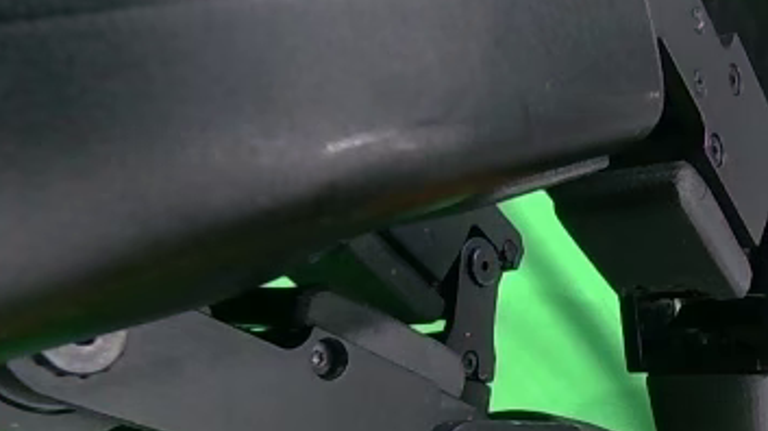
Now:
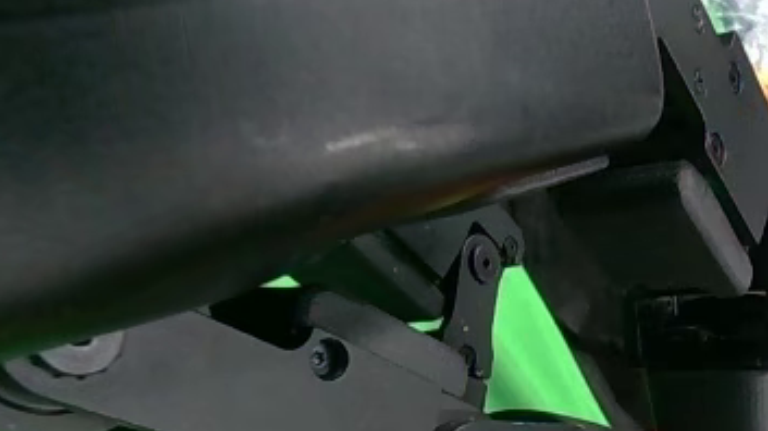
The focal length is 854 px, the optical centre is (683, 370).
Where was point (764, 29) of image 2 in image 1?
out of view
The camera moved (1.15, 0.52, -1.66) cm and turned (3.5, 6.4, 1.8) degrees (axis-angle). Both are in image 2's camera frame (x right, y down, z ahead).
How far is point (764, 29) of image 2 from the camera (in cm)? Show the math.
Same point in image 1: out of view, so can't triangulate
Depth ~ 81.6 cm
